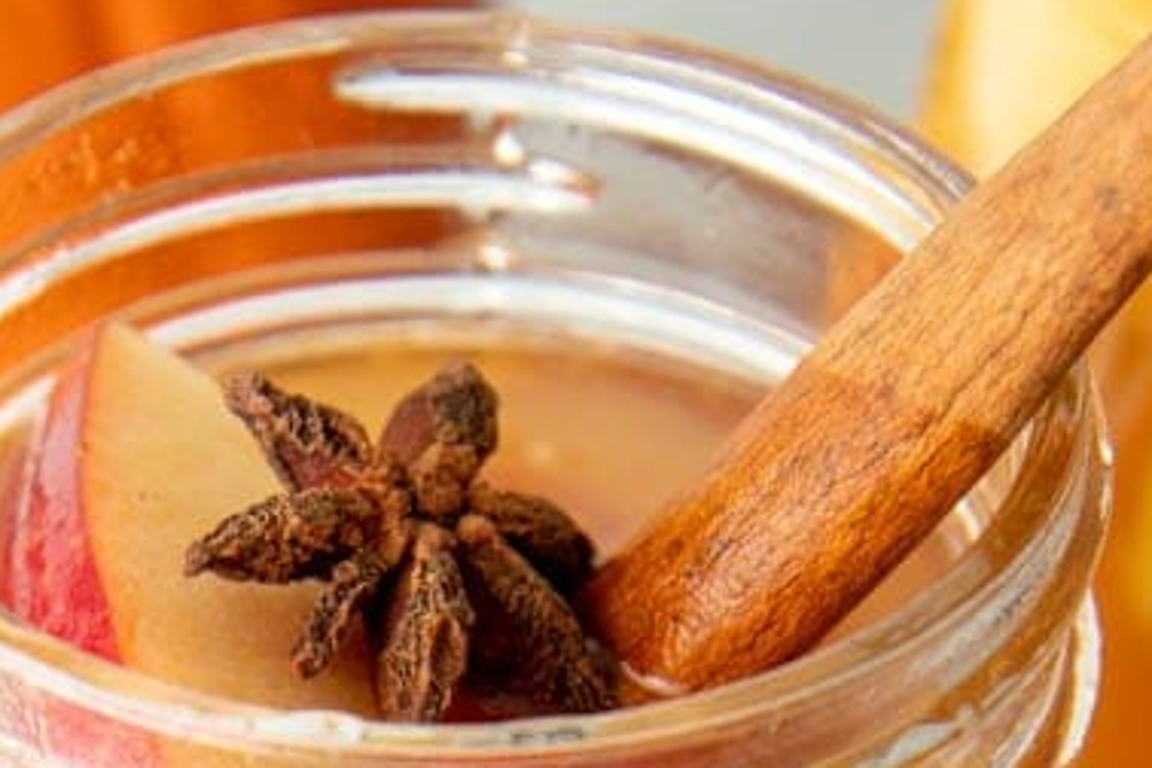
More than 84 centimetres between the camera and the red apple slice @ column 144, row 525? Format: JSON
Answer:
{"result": false}
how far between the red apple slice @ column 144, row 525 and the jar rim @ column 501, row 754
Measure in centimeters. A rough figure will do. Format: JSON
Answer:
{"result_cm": 4}
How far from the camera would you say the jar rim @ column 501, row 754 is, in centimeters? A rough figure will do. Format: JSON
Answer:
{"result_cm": 37}
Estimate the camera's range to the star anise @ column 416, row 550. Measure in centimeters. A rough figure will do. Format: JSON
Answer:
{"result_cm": 39}
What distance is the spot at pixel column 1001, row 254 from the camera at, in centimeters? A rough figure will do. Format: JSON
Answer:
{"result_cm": 38}
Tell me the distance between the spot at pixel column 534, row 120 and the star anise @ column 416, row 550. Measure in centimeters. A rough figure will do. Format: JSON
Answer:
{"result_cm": 5}
